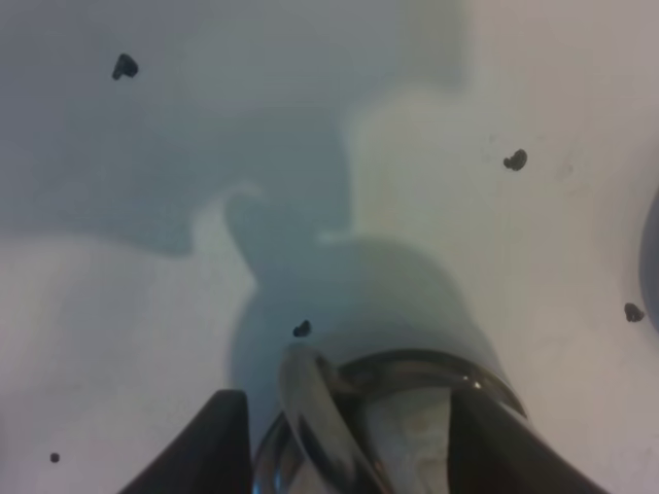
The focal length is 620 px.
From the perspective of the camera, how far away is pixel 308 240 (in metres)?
0.184

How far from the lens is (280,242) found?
0.183m

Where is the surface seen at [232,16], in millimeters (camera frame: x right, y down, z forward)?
(-25, -59, 164)

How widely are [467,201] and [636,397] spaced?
9.9 cm

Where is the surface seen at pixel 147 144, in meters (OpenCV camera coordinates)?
(-0.049, -0.027, 0.169)

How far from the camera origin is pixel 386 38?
0.562ft

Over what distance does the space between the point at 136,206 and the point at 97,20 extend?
1.91 inches

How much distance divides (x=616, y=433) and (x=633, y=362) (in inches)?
1.12

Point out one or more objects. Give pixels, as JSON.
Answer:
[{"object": "handle", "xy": [311, 413]}]

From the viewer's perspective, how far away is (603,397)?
0.719ft

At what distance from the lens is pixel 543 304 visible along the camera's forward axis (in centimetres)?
20.4

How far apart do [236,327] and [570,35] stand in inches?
5.05

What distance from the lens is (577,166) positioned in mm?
191

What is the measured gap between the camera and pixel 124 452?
0.193 meters

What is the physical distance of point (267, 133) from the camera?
0.173m
